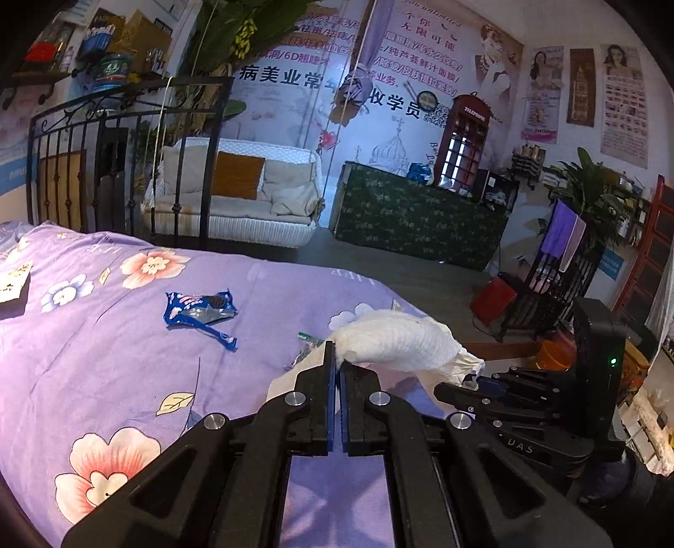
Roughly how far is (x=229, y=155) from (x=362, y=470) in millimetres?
1960

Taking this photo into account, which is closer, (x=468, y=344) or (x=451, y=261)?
(x=468, y=344)

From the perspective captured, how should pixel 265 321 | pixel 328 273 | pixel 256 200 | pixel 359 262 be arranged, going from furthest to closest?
pixel 359 262, pixel 256 200, pixel 328 273, pixel 265 321

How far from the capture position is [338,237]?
7.899 feet

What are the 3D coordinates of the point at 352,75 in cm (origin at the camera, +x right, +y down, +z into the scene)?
(12.6, -184.2, 173.9)

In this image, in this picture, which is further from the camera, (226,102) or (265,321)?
(226,102)

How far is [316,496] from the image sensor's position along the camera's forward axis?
6.78 inches

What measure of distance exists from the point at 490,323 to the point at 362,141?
2.078 m

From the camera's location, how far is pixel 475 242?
2561 millimetres

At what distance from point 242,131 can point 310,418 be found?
2735mm

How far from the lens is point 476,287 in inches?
87.94

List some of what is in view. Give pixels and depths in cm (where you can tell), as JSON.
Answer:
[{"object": "blue snack wrapper", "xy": [197, 310], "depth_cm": 34.4}, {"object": "purple flowered bedspread", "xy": [105, 350]}, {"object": "white paper towel", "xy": [396, 344]}, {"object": "green foil scrap", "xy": [309, 337], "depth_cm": 39.9}]

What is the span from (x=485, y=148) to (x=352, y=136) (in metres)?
1.667

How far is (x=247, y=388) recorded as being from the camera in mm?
285

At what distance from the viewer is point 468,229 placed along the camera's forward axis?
2.489m

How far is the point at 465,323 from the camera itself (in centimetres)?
159.1

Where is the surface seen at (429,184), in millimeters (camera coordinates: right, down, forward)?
(969, -1058, 2497)

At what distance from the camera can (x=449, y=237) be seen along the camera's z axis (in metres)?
2.495
